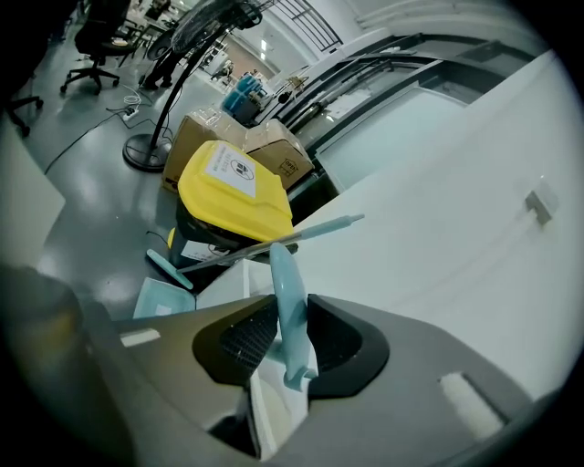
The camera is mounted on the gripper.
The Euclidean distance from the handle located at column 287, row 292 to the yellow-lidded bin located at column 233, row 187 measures 320 millimetres.
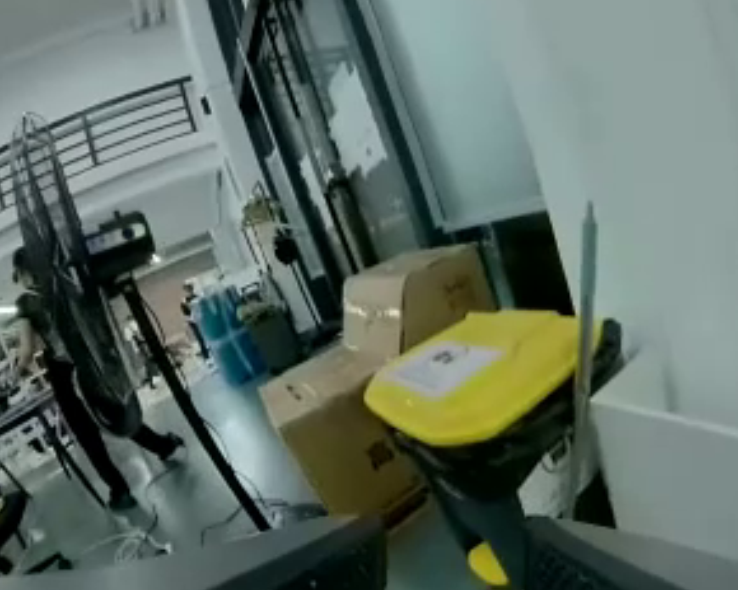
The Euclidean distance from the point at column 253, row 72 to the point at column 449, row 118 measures 2318 millimetres.
